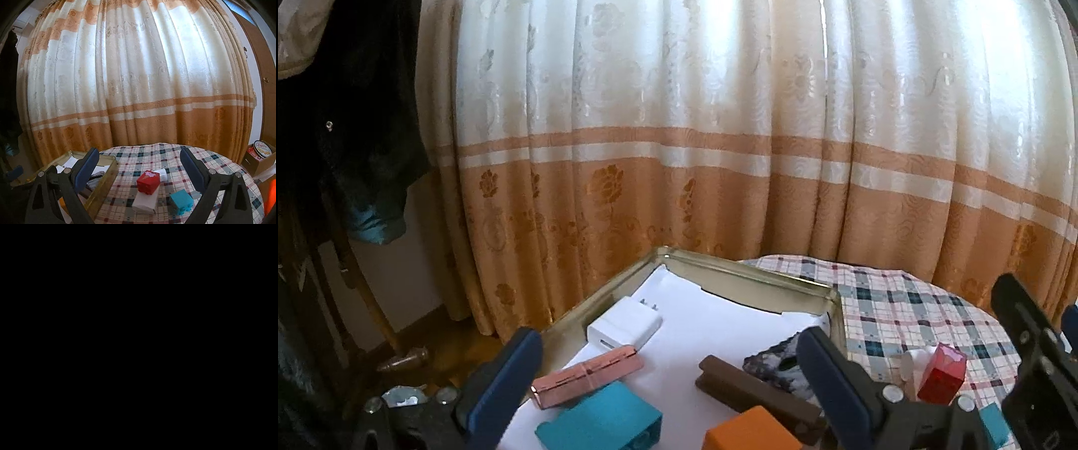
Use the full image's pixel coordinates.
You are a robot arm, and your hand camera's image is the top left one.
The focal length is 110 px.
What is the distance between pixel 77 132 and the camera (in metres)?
0.617

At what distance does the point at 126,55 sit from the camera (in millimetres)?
447

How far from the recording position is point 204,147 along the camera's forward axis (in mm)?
542

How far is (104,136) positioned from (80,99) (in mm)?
238

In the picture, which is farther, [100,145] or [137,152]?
[100,145]

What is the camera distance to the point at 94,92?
569 millimetres

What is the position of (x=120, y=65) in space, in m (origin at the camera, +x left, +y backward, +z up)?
(0.090, -0.463, 0.260)

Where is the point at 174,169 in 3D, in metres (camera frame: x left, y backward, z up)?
(-0.102, -0.267, -0.144)

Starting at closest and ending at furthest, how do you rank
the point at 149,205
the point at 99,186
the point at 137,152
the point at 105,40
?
the point at 149,205, the point at 99,186, the point at 137,152, the point at 105,40

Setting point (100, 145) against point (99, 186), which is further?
point (100, 145)

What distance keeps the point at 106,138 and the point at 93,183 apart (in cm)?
34.7

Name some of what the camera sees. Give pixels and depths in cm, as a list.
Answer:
- red box (148,182): 16.9 cm
- checked tablecloth (172,158): 31.8 cm
- gold tin (103,187): 18.7 cm
- small teal block (181,204): 12.4 cm
- white packet (145,201): 15.0 cm

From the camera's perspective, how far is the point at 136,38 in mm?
423

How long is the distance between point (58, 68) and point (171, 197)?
2.723 ft

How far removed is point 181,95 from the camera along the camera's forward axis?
46.5cm

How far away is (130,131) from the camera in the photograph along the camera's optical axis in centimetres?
50.6

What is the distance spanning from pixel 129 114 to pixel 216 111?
528 millimetres

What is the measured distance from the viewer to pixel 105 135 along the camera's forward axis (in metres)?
0.527
